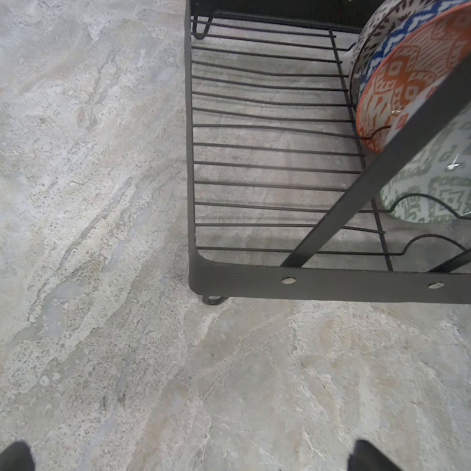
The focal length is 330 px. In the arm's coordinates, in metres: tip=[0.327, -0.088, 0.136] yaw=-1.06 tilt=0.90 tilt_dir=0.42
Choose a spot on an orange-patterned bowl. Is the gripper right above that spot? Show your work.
Orange-patterned bowl: pixel (409, 73)
Going straight down, the gripper lands at: (170, 438)
Offset right in the image ≈ 0.164 m
Offset up in the image ≈ 0.227 m
Image right, in the arm's axes = (cos(yaw), sin(yaw)) = (cos(-1.06), sin(-1.06)) = (0.489, -0.872)
Image up, in the arm's axes = (-sin(yaw), cos(yaw)) = (0.872, 0.489)
Move = offset right · image right + offset up · image up = 0.164 · (0.489, -0.872) + 0.227 · (0.872, 0.489) = (0.278, -0.032) m
New position = tip + move = (0.327, -0.088) + (0.278, -0.032) = (0.605, -0.120) m
Length of the move = √(0.278² + (-0.032)²) = 0.280 m
Lined up (within 0.02 m)? 0.280 ≥ 0.02, so no
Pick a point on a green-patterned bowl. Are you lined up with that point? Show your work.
Green-patterned bowl: pixel (463, 174)
Going straight down, the gripper lands at: (170, 438)
Offset right in the image ≈ 0.226 m
Offset up in the image ≈ 0.177 m
Image right, in the arm's axes = (cos(yaw), sin(yaw)) = (cos(-1.06), sin(-1.06)) = (0.489, -0.872)
Image up, in the arm's axes = (-sin(yaw), cos(yaw)) = (0.872, 0.489)
Move = offset right · image right + offset up · image up = 0.226 · (0.489, -0.872) + 0.177 · (0.872, 0.489) = (0.265, -0.111) m
New position = tip + move = (0.327, -0.088) + (0.265, -0.111) = (0.592, -0.199) m
Length of the move = √(0.265² + (-0.111)²) = 0.287 m
Lined up (within 0.02 m)? 0.287 ≥ 0.02, so no
